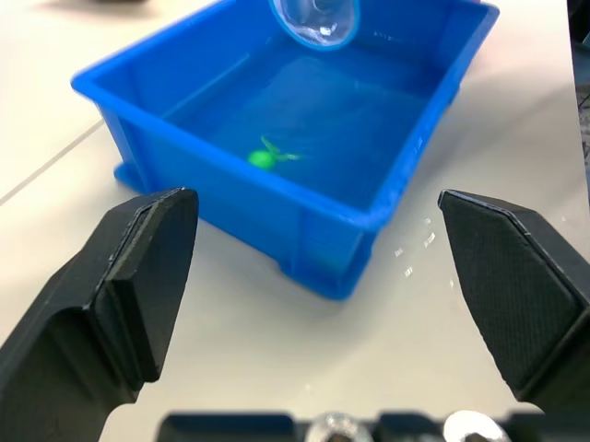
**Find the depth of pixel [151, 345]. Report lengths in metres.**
0.07 metres.

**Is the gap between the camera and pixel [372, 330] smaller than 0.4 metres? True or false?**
True.

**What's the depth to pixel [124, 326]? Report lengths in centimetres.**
6 centimetres.

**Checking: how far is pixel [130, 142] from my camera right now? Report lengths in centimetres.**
21 centimetres.

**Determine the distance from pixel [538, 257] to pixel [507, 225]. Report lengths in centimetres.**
1 centimetre.

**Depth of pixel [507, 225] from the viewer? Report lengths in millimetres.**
70 millimetres.

